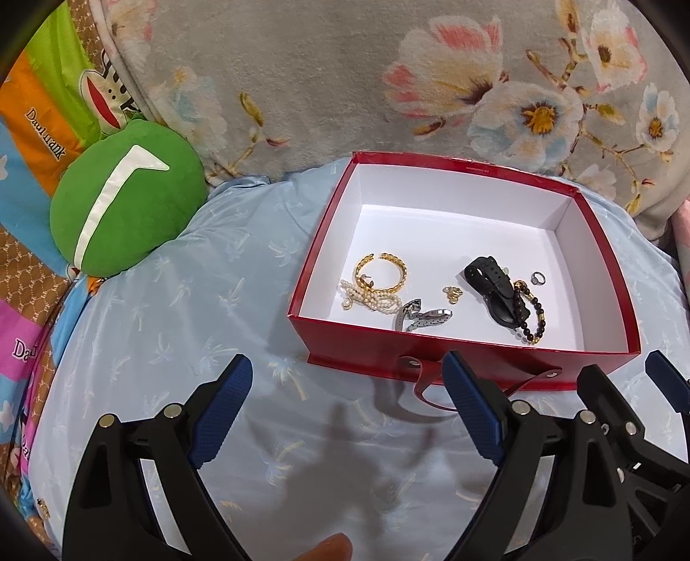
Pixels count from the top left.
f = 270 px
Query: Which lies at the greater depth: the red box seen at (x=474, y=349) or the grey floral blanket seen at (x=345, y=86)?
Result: the grey floral blanket
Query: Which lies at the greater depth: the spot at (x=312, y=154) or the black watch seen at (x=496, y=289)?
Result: the spot at (x=312, y=154)
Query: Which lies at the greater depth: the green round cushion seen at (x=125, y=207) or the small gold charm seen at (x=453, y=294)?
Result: the green round cushion
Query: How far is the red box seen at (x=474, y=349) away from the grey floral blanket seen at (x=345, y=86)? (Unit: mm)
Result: around 379 millimeters
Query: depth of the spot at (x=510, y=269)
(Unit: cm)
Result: around 29.1 centimeters
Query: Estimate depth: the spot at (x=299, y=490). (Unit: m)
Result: around 0.171 meters
